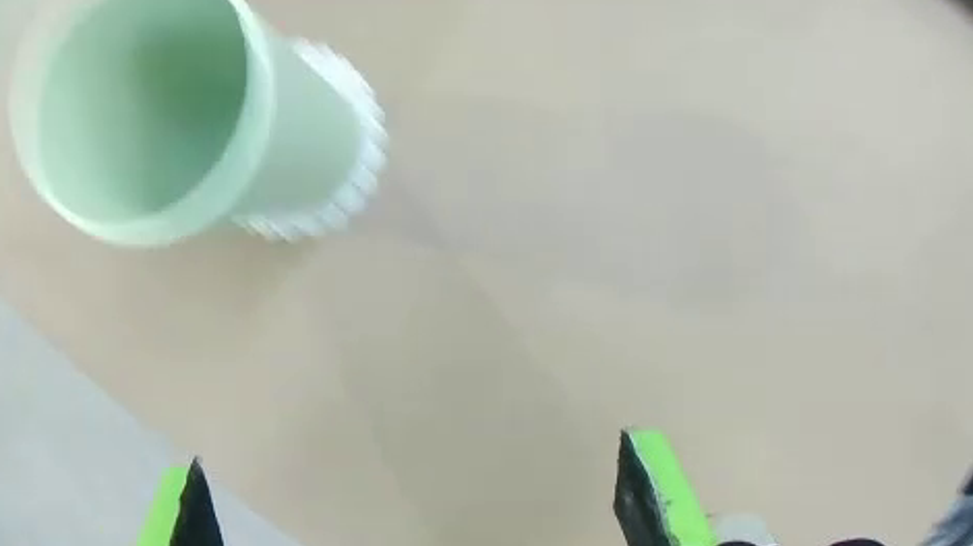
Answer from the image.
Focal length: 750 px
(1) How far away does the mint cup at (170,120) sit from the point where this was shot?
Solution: approx. 0.282 m
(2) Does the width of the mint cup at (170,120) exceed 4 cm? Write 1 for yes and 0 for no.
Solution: 1
